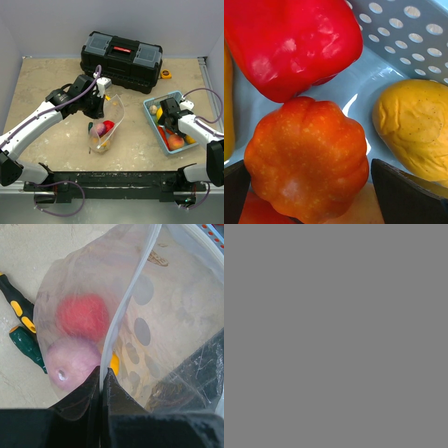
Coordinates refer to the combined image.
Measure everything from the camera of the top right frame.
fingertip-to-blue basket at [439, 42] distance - 0.110 m
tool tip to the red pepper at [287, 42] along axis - 0.013 m
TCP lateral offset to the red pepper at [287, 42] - 0.010 m left
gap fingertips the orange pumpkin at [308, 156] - 0.043 m
